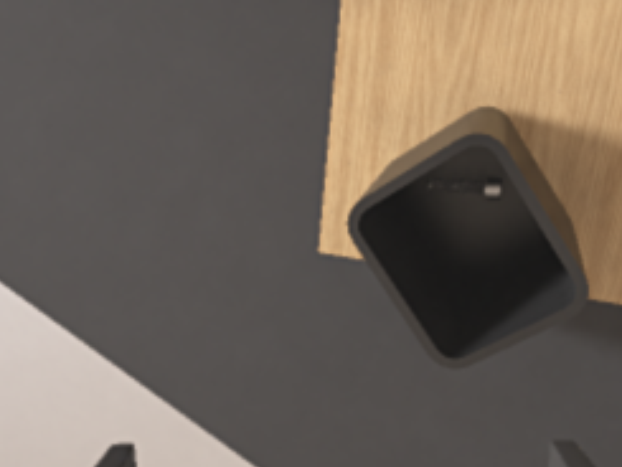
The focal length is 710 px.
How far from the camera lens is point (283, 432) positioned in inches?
18.39

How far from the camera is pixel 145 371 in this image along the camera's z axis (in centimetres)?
48.3

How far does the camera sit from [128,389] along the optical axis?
1.312 meters

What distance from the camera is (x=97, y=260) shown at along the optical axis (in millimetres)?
466

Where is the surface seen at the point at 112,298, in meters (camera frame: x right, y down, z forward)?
(-0.131, 0.044, 0.472)

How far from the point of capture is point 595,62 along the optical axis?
35.2 centimetres

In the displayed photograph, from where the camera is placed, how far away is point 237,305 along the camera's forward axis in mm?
448

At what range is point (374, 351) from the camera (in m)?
0.431

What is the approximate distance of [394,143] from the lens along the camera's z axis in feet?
1.282

